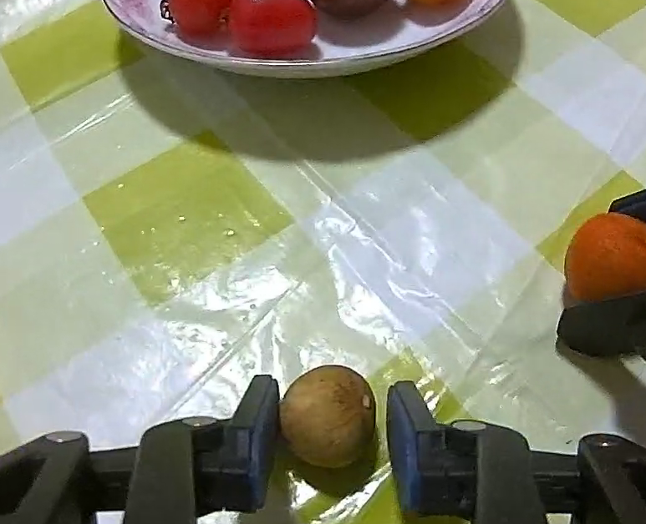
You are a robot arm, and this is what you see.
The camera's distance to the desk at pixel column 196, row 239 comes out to 202 mm.
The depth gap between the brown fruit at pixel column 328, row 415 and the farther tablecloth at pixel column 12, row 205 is 69 mm.
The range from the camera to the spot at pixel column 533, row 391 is 171 mm.
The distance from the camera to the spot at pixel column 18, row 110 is 237 mm.
